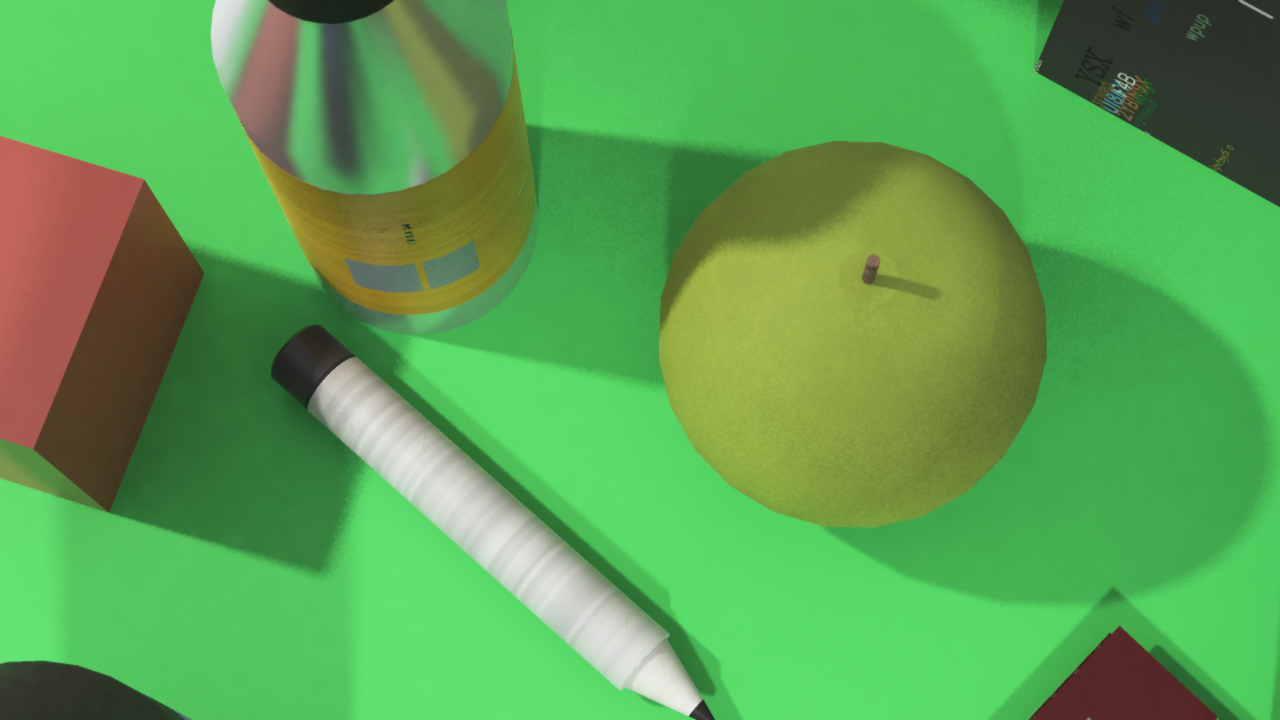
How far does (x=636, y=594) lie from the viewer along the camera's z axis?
1.487 ft

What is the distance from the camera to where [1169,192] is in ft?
1.57

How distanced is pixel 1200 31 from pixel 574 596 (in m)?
0.17

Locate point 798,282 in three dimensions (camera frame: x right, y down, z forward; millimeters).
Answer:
(30, -15, 397)

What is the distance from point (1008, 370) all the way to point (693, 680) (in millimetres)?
100

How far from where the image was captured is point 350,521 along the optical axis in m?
0.46

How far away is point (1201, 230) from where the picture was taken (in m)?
0.48

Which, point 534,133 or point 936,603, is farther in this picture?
point 534,133

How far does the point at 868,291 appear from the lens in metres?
0.40

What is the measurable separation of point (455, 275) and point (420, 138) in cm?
7.2

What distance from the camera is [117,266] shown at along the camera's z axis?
41.8cm

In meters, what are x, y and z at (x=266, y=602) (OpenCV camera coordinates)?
(-0.081, 0.053, 0.453)

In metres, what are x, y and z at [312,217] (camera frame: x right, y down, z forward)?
(-0.064, -0.028, 0.406)

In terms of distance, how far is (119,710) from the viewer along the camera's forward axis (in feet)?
0.98

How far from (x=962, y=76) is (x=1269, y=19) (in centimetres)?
8.9

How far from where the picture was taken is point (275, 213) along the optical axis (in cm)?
47.8

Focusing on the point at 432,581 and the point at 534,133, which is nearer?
the point at 432,581

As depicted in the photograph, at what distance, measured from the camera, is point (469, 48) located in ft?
1.20

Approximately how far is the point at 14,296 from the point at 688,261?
0.439 feet

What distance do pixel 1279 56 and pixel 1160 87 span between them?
0.133 ft
